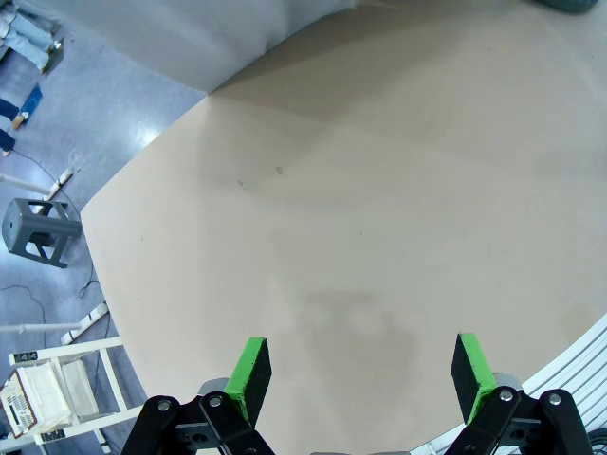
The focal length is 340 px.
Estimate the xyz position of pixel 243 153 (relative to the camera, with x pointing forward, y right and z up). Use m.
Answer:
(0.470, -0.084, 0.111)

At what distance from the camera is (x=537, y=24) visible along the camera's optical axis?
0.368 m

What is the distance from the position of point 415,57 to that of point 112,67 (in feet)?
7.168

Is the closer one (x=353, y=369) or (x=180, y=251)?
(x=353, y=369)

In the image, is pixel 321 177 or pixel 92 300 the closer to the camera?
pixel 321 177

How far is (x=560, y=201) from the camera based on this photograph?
0.342 metres

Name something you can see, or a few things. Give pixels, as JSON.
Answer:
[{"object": "grey stool", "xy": [37, 233]}]

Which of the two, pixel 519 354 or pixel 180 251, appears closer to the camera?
pixel 519 354

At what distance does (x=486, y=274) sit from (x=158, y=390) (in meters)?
0.493

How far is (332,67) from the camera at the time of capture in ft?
1.473

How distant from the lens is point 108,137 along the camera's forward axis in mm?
1753

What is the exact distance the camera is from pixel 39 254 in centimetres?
169.0

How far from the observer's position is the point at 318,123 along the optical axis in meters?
0.443

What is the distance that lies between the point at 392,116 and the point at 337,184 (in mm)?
116

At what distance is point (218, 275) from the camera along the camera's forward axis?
0.457 metres

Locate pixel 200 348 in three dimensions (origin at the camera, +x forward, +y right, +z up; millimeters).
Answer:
(452, -145, -164)

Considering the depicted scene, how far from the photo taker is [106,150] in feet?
5.715

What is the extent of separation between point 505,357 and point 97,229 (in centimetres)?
65.9
